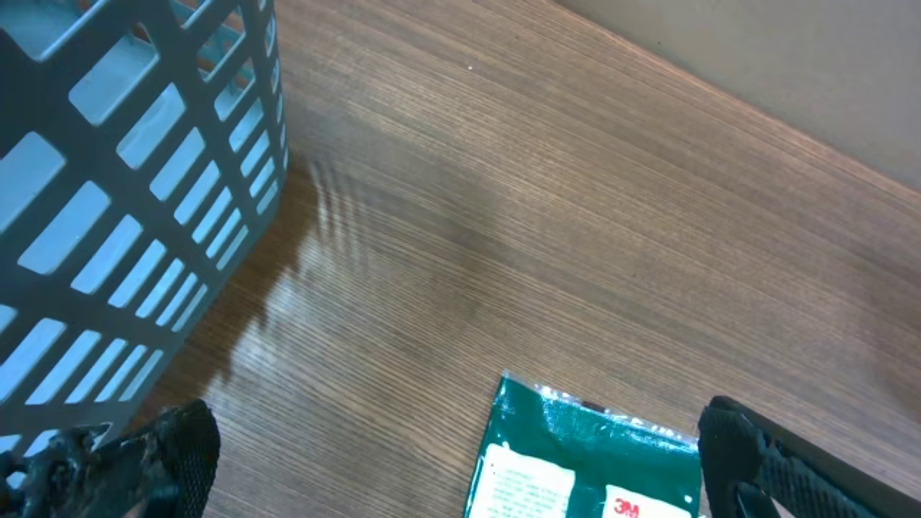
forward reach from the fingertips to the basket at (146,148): 7.6cm
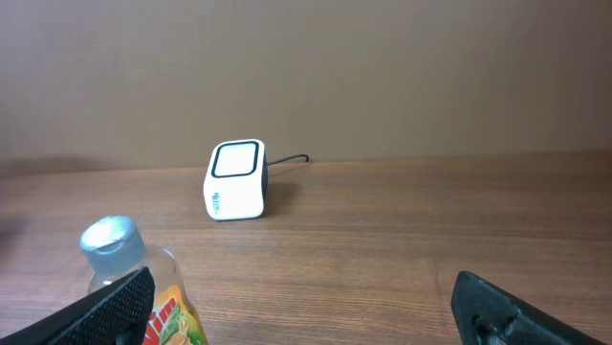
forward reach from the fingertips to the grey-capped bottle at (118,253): 6.5cm
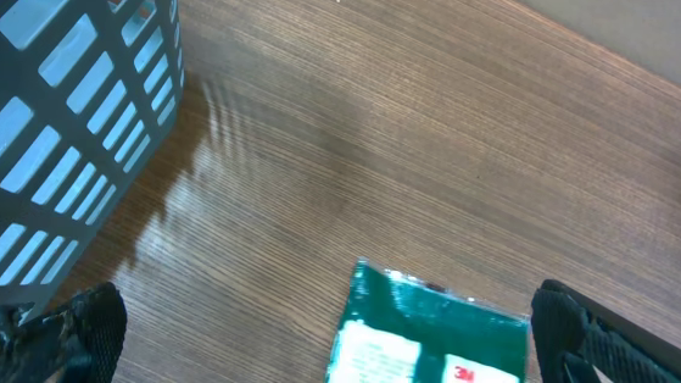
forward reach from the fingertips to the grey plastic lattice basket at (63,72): 7.4cm
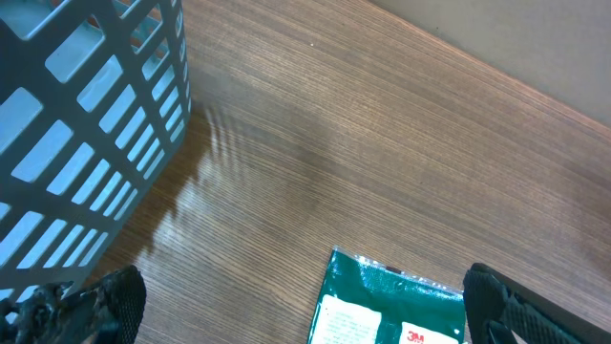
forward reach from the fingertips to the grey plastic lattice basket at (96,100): 7.8cm
